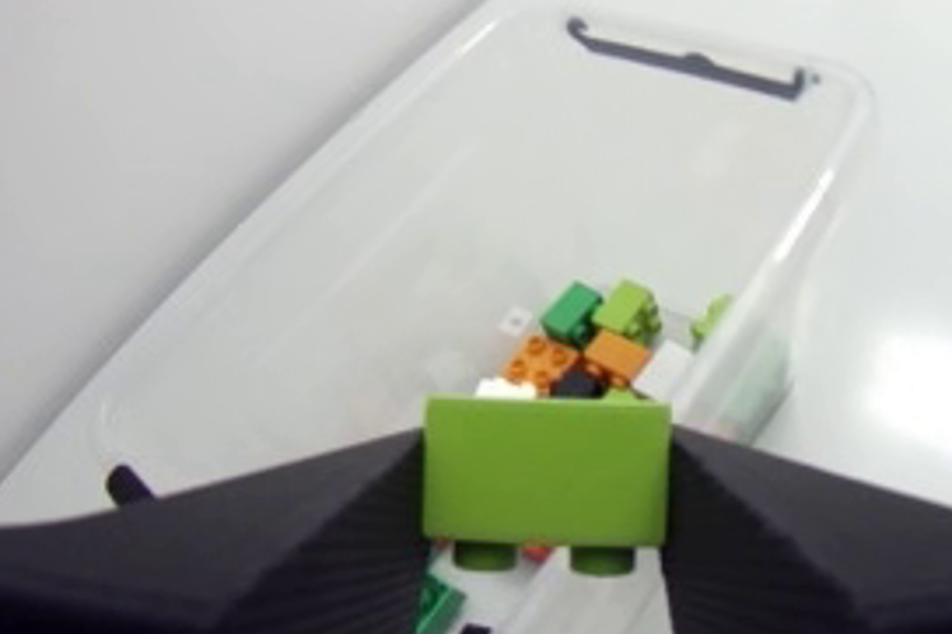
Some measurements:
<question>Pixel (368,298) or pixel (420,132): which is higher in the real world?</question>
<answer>pixel (420,132)</answer>
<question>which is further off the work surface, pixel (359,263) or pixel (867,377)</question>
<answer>pixel (359,263)</answer>
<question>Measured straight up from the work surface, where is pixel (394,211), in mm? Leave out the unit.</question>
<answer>143</answer>
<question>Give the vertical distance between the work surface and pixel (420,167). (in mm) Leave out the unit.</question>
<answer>150</answer>
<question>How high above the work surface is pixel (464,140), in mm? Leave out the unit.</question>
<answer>144</answer>
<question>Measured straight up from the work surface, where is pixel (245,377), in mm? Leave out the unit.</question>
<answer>138</answer>
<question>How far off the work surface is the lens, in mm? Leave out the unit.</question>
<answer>363</answer>
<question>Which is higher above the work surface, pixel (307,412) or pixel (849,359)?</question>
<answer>pixel (307,412)</answer>
